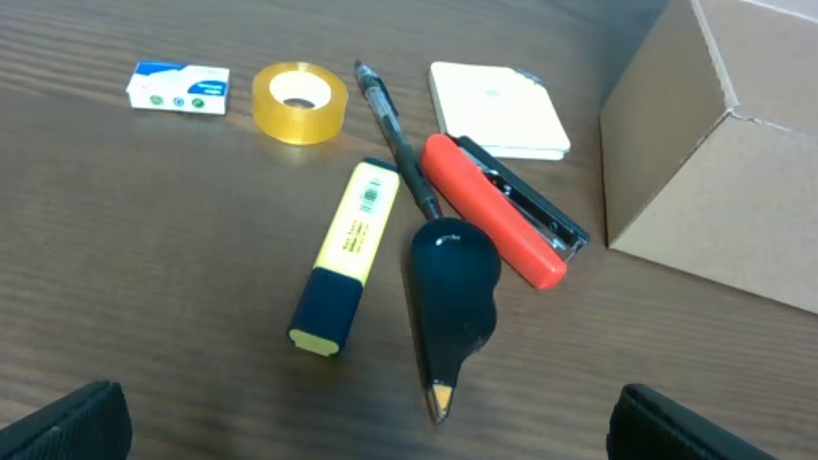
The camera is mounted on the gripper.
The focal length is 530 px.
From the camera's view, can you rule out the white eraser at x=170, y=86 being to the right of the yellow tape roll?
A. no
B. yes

B

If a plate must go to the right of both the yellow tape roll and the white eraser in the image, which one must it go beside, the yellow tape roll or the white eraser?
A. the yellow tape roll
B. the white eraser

A

